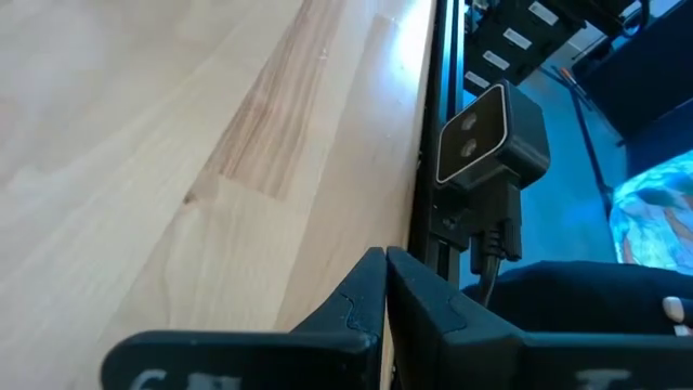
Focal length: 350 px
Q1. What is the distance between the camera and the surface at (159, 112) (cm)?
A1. Somewhere near 14.5 cm.

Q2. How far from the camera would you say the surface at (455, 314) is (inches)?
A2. Its depth is about 2.5 in.

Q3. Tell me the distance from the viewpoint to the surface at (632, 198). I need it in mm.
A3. The depth is 1954 mm.

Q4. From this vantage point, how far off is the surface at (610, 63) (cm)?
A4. The camera is 251.6 cm from the surface at (610, 63).

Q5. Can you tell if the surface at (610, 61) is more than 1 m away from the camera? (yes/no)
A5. yes

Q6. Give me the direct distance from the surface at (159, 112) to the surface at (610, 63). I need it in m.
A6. 3.224 m

